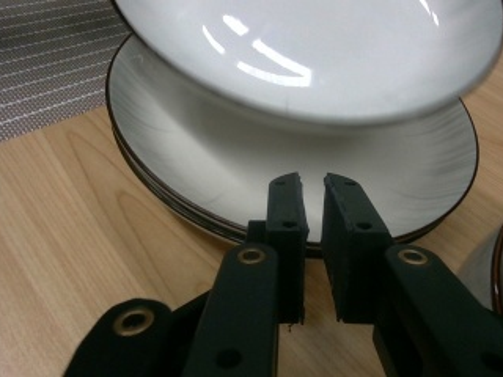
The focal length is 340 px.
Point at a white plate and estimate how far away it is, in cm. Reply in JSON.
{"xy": [212, 156], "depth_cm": 17.2}
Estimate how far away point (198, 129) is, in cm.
17.8
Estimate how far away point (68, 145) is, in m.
0.171
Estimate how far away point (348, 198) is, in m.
0.092
